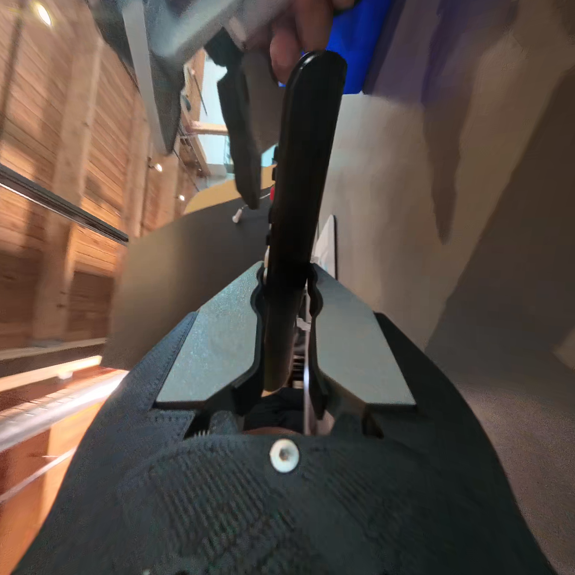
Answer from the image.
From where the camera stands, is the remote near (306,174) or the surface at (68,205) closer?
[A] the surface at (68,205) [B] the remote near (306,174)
B

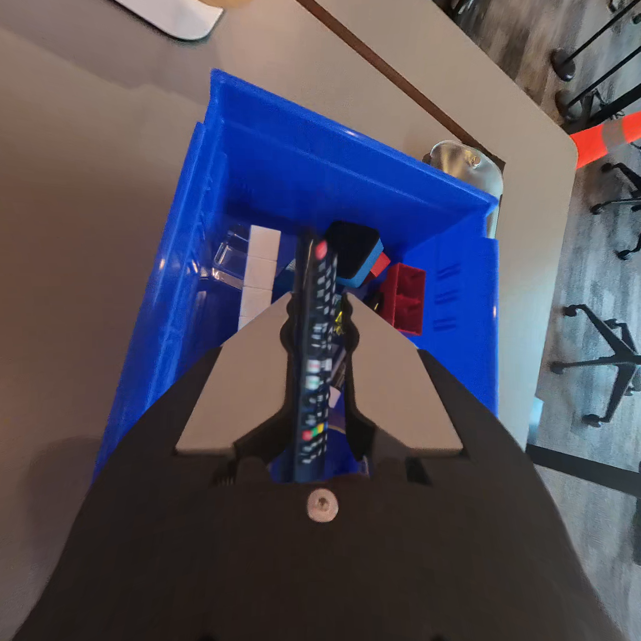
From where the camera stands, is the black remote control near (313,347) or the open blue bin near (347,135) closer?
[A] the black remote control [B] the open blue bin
A

